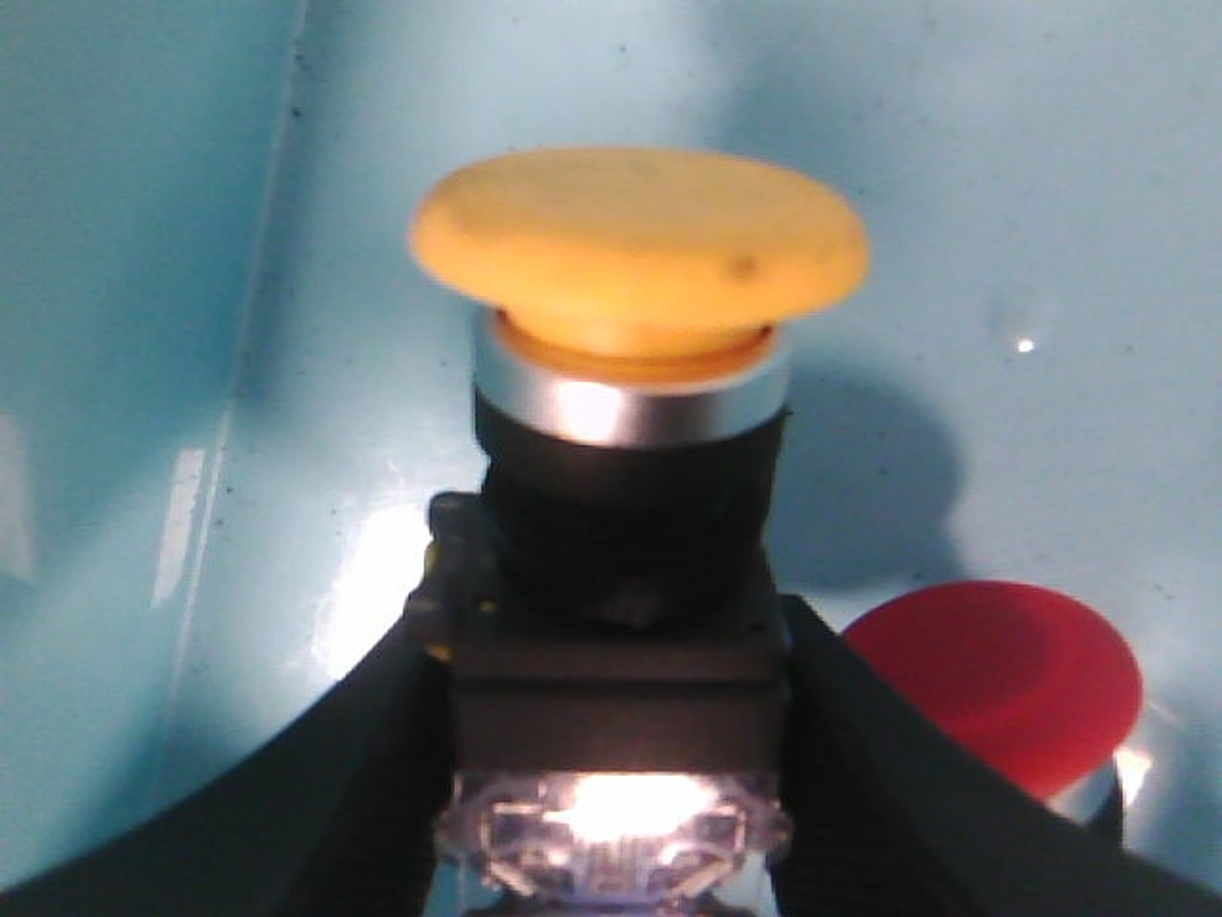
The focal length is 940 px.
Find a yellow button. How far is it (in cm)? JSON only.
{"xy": [638, 230], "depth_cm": 7.3}
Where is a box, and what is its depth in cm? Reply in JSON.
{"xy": [153, 289], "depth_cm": 12.4}
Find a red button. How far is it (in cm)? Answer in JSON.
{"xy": [993, 679], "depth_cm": 11.6}
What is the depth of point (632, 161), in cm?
8.6
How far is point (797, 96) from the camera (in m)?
0.130
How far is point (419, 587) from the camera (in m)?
0.096
